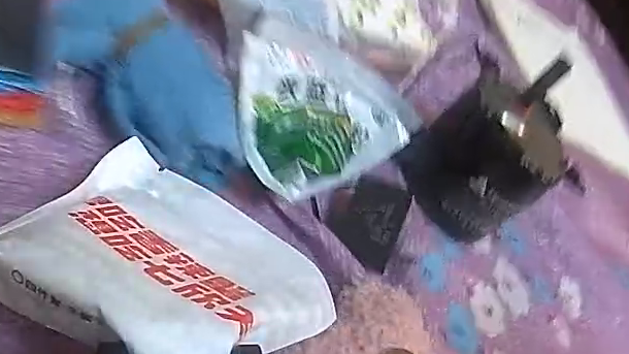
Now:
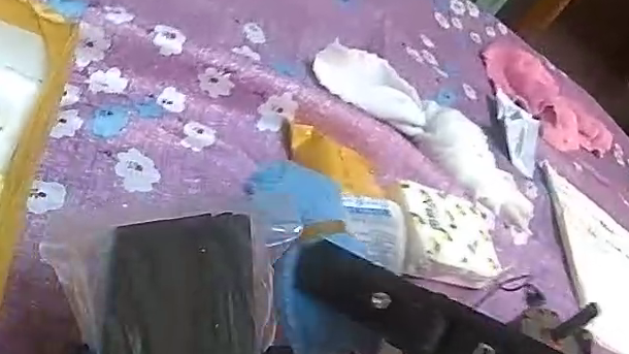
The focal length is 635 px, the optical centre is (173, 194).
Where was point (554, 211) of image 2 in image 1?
out of view
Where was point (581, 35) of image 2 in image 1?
out of view
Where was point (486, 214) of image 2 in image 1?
out of view
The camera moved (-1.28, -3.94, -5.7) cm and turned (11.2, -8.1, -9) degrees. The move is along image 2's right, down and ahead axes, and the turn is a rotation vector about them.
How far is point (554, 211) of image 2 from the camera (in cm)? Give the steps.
Match in image 1: out of view, so can't triangulate
Depth: about 48.1 cm
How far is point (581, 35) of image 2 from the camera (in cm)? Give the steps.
Match in image 1: out of view, so can't triangulate
Depth: about 352.8 cm
